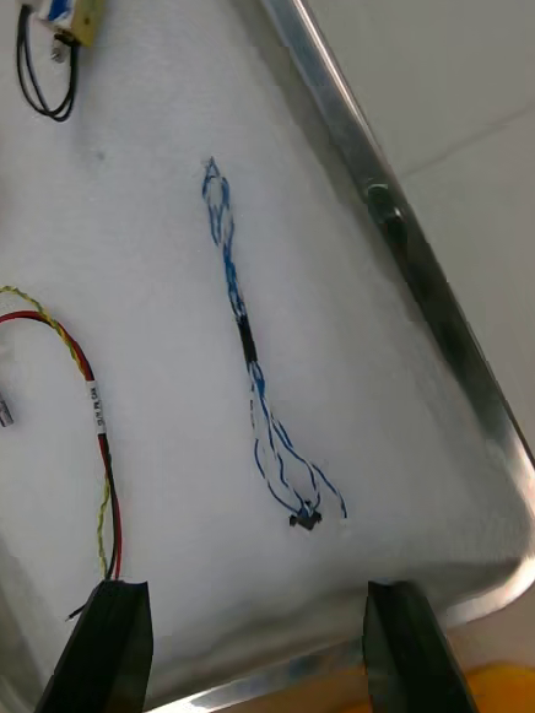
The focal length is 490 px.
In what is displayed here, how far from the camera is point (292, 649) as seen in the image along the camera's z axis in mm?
205

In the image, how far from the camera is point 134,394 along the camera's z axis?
20.9 centimetres

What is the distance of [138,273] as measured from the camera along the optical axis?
0.652ft

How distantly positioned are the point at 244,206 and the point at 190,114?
40 millimetres

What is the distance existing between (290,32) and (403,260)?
79 mm

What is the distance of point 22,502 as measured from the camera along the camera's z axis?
8.92 inches

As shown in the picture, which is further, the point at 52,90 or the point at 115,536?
the point at 115,536

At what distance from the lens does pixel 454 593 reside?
19.1 cm

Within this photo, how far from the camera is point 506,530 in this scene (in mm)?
203

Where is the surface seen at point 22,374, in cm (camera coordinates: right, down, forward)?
(-11.0, 0.8, 21.4)

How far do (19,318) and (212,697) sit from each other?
0.608 ft

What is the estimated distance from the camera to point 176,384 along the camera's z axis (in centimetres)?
20.6

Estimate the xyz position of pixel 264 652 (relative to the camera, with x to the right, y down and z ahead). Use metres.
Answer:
(-0.001, 0.131, 0.211)

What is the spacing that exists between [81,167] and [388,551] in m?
0.204

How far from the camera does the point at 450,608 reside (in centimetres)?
18.2

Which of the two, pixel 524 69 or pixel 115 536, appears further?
pixel 115 536

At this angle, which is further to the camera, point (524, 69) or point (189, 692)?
point (189, 692)
